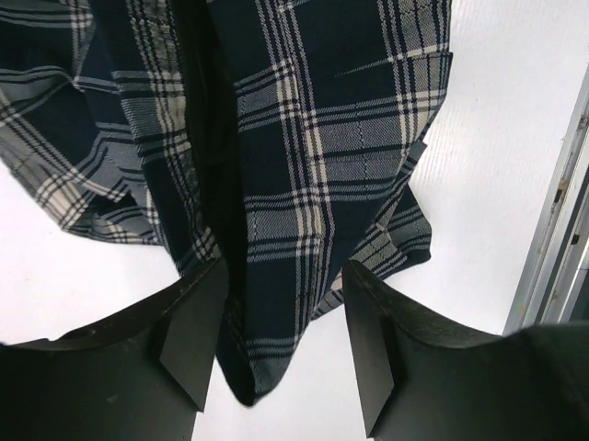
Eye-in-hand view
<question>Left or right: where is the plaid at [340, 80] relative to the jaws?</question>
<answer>right</answer>
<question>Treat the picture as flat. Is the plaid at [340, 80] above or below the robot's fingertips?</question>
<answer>above</answer>
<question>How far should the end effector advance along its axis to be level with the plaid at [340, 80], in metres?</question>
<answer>0.102</answer>
